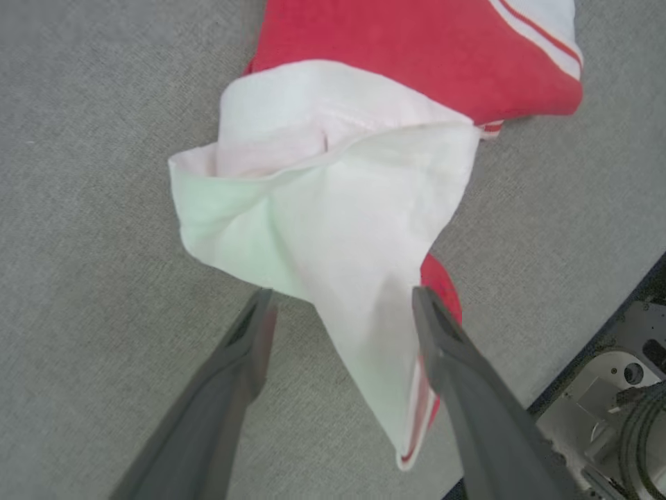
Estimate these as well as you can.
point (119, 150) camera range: 187 mm.
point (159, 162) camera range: 185 mm.
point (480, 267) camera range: 182 mm.
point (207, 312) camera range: 186 mm.
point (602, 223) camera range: 182 mm.
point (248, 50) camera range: 181 mm.
